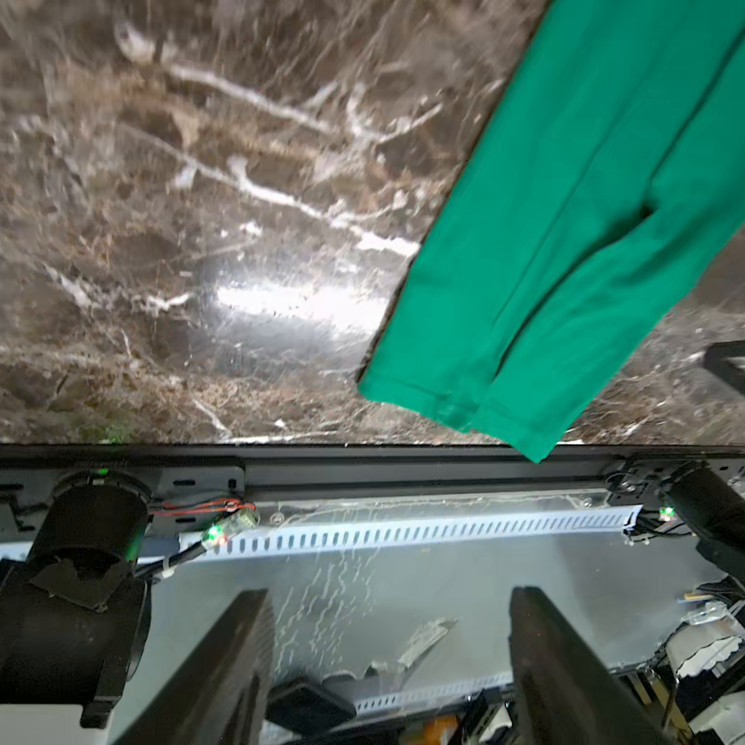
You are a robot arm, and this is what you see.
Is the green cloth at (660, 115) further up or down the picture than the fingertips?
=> Up
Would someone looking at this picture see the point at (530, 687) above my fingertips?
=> No
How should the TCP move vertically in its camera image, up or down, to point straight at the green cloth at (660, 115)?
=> Up
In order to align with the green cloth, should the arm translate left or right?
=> Right
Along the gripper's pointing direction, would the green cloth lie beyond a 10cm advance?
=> Yes
